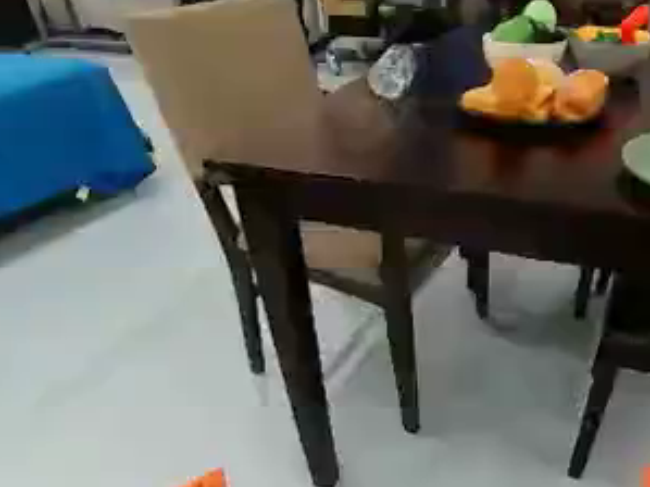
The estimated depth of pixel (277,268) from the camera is 777 millimetres.
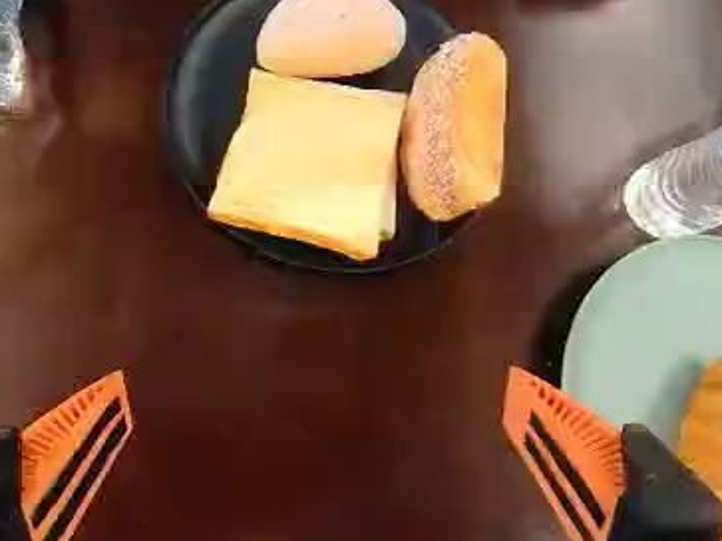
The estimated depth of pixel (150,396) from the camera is 288 millimetres.
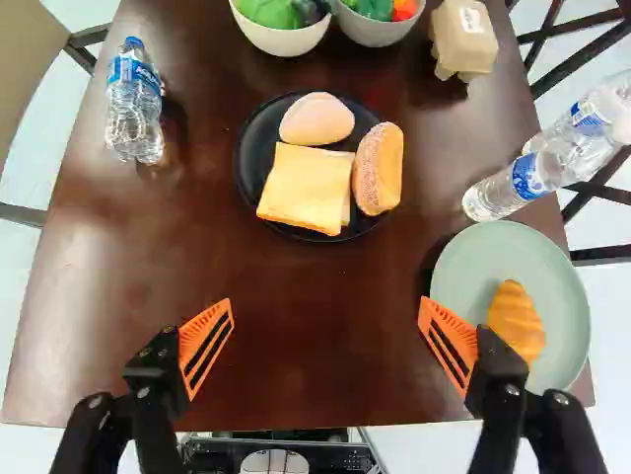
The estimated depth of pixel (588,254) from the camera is 500 millimetres.
